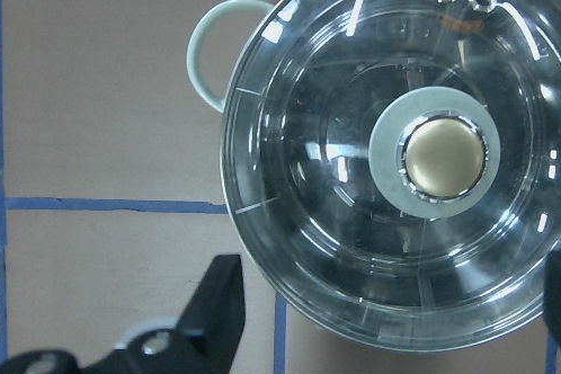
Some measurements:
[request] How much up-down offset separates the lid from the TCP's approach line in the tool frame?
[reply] To bring the jaws onto the lid vertically in the wrist view, the gripper should travel 2.4cm up.
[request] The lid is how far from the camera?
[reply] Seen from the camera, the lid lies at a depth of 25.0cm.
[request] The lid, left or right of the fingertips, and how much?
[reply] Relative to the jaws, the side-to-side position of the lid is 2.1cm right.
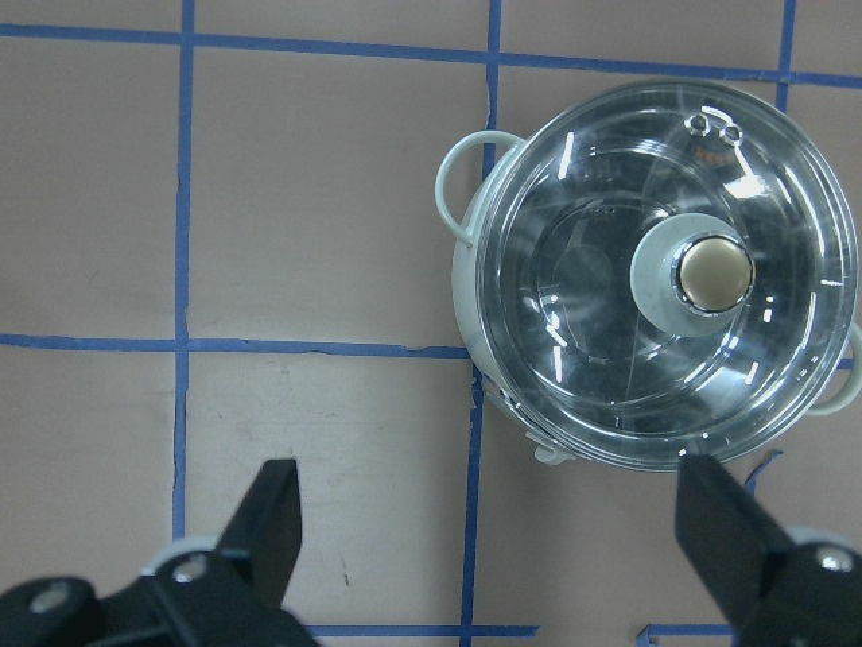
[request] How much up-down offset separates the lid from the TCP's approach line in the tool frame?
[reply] To bring the jaws onto the lid vertically in the wrist view, the gripper should travel 1.8cm up.
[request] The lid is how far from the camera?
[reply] Seen from the camera, the lid lies at a depth of 33.6cm.
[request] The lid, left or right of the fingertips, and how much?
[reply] Relative to the jaws, the side-to-side position of the lid is 10.4cm right.
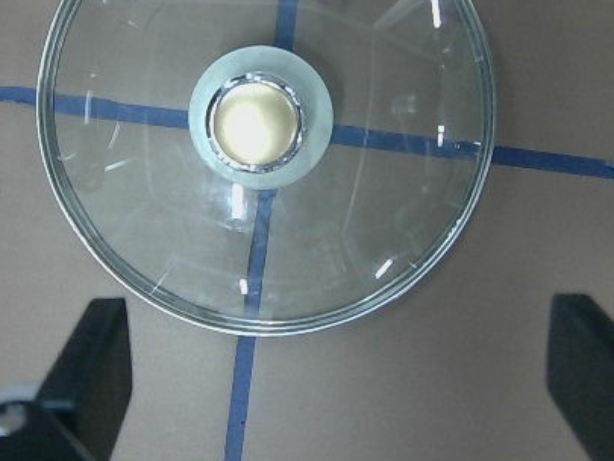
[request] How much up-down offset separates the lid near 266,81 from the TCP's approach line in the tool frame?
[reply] To bring the jaws onto the lid near 266,81 vertically in the wrist view, the gripper should travel 3.5cm up.
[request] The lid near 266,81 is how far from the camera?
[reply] Seen from the camera, the lid near 266,81 lies at a depth of 31.3cm.
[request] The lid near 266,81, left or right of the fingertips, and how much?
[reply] Relative to the jaws, the side-to-side position of the lid near 266,81 is 2.4cm left.
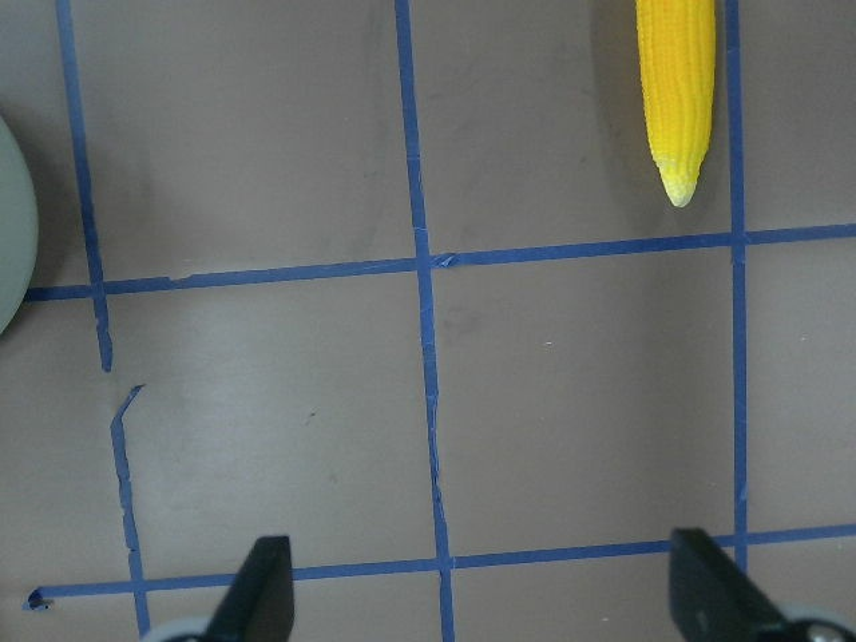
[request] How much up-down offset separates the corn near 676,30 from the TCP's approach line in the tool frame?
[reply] To bring the jaws onto the corn vertically in the wrist view, the gripper should travel 22.2cm up.
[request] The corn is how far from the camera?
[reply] Seen from the camera, the corn lies at a depth of 40.2cm.
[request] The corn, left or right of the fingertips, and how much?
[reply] Relative to the jaws, the side-to-side position of the corn is 14.5cm right.
